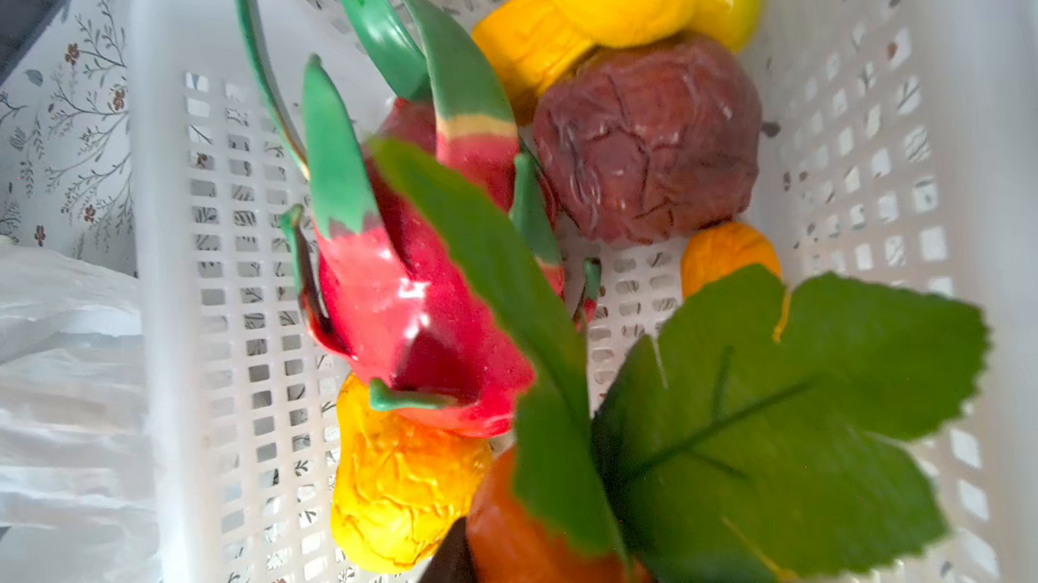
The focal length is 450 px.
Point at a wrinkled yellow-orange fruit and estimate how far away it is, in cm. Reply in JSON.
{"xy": [729, 247], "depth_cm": 15.4}
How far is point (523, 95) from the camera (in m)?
0.183
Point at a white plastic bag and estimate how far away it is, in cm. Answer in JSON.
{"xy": [46, 456], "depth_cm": 15.2}
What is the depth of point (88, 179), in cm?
36.6
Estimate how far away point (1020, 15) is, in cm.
8.5
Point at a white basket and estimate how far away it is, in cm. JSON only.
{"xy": [953, 157], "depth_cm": 9.2}
